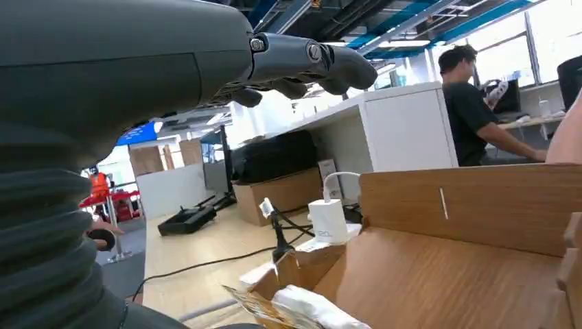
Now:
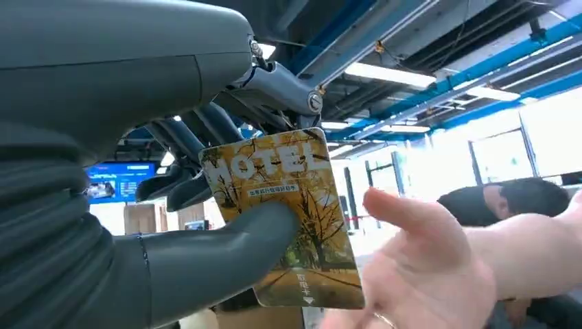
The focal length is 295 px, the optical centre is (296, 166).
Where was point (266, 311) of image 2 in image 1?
[292, 183]
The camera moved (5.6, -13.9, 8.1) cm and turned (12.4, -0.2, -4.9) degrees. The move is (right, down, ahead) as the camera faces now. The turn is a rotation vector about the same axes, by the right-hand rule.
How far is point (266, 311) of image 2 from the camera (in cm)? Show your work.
Same point in image 1: (292, 183)
Lens distortion: small
Without the rotation = (292, 183) rotated by (-12.4, 0.2, 4.9) degrees = (289, 248)
Disparity in y = 248 - 311 = -63 px
Pixels from centre = 248 - 166 = 82 px
Depth = (focal length · move down - pixels from centre · move ahead) / disparity = (295 · (-13.9) - 82 · 8.1) / (-63) = (-4100.5 - 664.2) / (-63) = -4764.7 / (-63) = 75.6 cm
